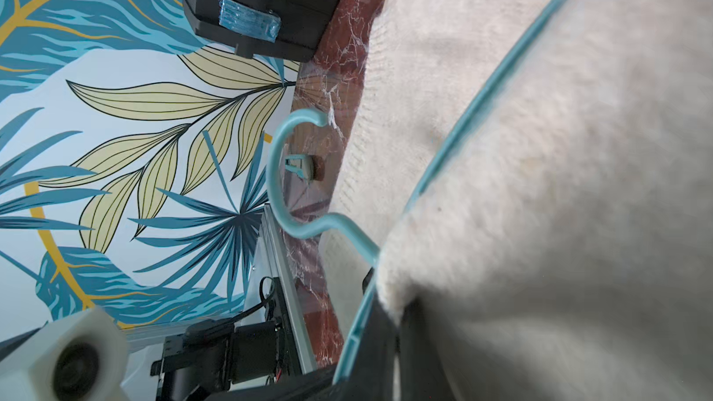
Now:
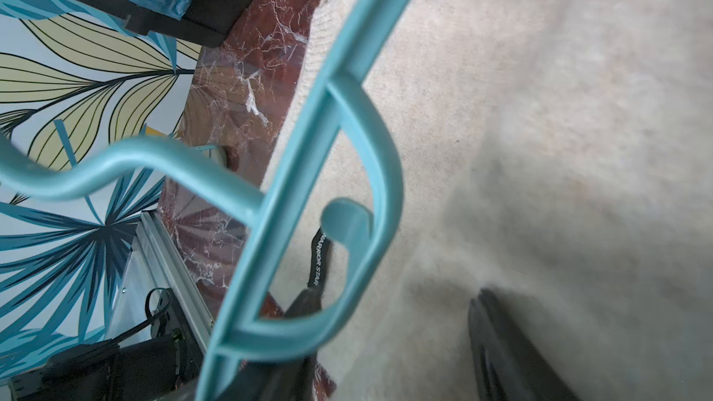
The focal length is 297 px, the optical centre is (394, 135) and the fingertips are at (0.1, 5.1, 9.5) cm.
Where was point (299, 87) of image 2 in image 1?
[360, 107]
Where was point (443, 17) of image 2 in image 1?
[507, 20]
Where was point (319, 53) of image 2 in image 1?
[376, 70]
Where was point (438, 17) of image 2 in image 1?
[501, 21]
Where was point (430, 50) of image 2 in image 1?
[490, 64]
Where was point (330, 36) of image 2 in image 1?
[385, 50]
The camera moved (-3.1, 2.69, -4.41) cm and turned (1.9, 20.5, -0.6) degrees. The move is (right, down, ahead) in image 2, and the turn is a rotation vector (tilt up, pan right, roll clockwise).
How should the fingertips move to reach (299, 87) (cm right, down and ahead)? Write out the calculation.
Same point in image 1: (360, 107)
Lens distortion: small
With the camera's turn undone = (360, 107) rotated by (-1.9, -20.5, 0.6) degrees = (243, 113)
Parallax in x = 243 - 299 = -56 px
Pixels from centre = 243 - 394 = -151 px
Depth = (focal length × move right - pixels from centre × move ahead) / parallax = (297 × (-3.1) - (-151) × (-4.41)) / (-56) = (-920.7 - 665.91) / (-56) = -1586.61 / (-56) = 28.3 cm
Right of the camera ≈ -9.1 cm
Down from the camera ≈ -4.2 cm
Offset = (right, down, depth) - fingertips = (-9.1, -4.2, 28.3) - (0.1, 5.1, 9.5) = (-9.2, -9.3, 18.8) cm
Between the fingers? no
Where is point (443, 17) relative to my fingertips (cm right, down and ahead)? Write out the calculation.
Same point in image 1: (507, 20)
Lens distortion: small
With the camera's turn undone = (507, 20) rotated by (-1.9, -20.5, 0.6) degrees = (396, 39)
Parallax in x = 396 - 443 = -47 px
Pixels from centre = 396 - 394 = 2 px
Depth = (focal length × move right - pixels from centre × move ahead) / parallax = (297 × (-3.1) - 2 × (-4.41)) / (-47) = (-920.7 - (-8.82)) / (-47) = -911.88 / (-47) = 19.4 cm
Right of the camera ≈ 3.2 cm
Down from the camera ≈ -7.2 cm
Offset = (right, down, depth) - fingertips = (3.2, -7.2, 19.4) - (0.1, 5.1, 9.5) = (3.1, -12.3, 9.9) cm
Between the fingers? no
